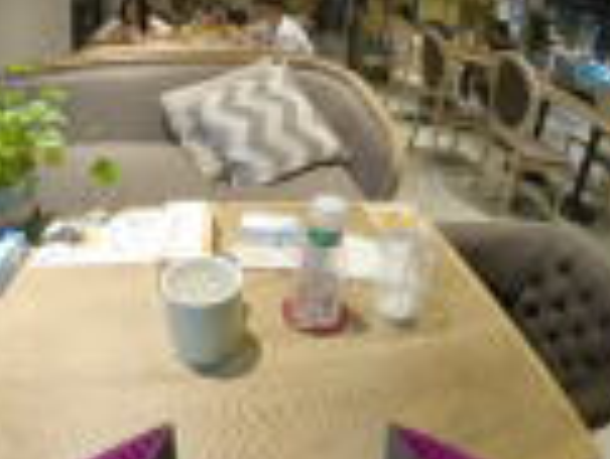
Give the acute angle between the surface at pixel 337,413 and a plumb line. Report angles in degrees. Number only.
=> 90
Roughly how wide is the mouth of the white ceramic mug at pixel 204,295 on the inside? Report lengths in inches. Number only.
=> 3.0
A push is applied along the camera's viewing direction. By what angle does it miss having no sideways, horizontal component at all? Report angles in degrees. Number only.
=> 58
